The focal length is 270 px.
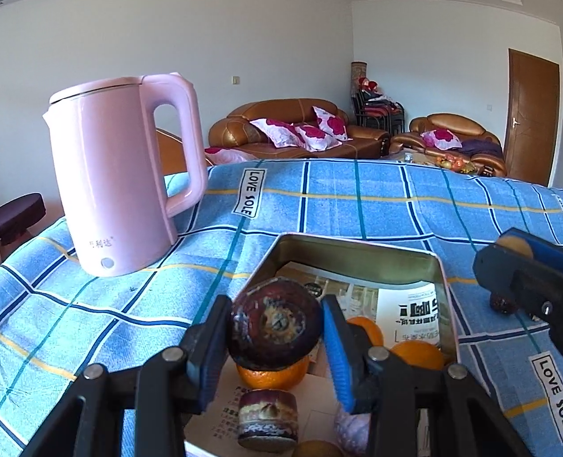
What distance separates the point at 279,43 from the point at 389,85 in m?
1.993

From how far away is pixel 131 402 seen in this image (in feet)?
0.196

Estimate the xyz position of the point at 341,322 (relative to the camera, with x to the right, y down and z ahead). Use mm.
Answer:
(23, 35, 95)

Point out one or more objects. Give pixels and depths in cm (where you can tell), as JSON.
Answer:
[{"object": "dark fruit", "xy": [501, 302]}, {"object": "blue checked cloth", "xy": [328, 205], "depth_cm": 36.6}, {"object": "pink kettle", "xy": [119, 174], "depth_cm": 24.2}, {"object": "purplish fruit", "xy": [352, 427], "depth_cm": 9.7}, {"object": "pink tin box", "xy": [354, 246], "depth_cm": 23.8}]

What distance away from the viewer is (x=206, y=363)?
2.89 inches

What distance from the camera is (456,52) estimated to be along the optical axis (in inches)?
108.01

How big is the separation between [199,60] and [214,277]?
8.199 feet

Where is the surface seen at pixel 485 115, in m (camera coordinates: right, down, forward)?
(2.955, -1.644, 2.856)

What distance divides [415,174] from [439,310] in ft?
0.887

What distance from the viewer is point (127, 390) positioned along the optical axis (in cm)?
6.0

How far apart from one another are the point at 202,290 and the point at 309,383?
0.130 m

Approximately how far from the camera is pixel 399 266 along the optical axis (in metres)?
0.230

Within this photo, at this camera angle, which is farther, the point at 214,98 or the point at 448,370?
the point at 214,98

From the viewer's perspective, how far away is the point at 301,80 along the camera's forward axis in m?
3.076

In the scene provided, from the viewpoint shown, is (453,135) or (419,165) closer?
(419,165)

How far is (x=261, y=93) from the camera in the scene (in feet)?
8.931

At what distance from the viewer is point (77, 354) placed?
0.519ft

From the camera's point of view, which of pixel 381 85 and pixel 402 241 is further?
pixel 381 85
